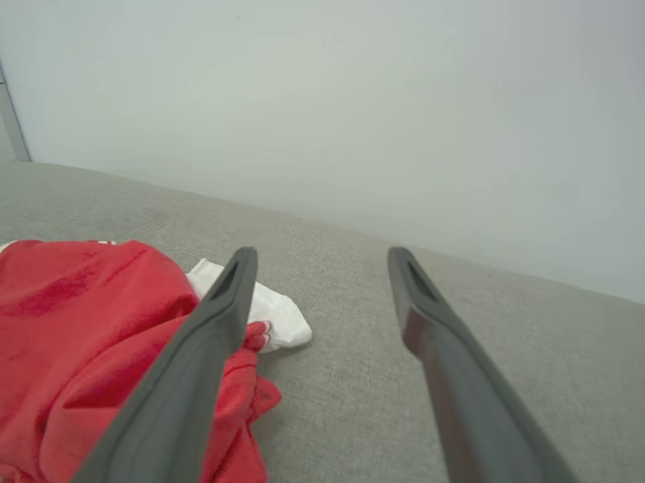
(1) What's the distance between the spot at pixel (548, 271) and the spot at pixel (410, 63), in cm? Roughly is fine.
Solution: 41 cm
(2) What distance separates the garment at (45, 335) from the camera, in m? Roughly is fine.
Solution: 0.20 m
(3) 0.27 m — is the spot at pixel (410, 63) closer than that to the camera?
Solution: No
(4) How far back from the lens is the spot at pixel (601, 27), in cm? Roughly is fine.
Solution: 39 cm
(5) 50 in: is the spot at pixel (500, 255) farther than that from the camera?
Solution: No
